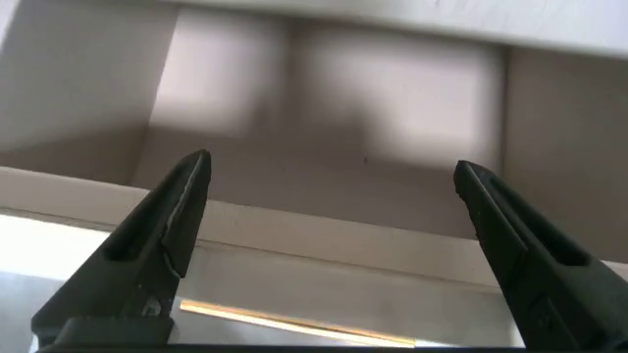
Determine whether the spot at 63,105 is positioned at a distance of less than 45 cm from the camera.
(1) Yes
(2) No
1
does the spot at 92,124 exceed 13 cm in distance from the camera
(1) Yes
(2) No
1
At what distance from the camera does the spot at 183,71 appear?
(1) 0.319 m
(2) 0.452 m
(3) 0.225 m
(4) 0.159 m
1
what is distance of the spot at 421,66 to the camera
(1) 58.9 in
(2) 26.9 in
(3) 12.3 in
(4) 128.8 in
3
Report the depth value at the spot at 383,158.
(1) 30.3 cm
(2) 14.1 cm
1
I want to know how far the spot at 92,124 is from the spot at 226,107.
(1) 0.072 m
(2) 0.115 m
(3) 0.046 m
2
